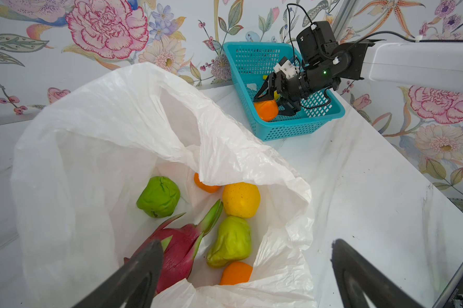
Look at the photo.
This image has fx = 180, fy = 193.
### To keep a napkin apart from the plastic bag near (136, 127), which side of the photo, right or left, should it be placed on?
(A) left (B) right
B

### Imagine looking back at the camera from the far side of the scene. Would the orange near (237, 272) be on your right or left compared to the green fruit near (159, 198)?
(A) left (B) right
A

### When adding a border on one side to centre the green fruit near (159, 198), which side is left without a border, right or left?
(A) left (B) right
B

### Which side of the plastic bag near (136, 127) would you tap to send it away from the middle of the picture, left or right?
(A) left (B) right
B

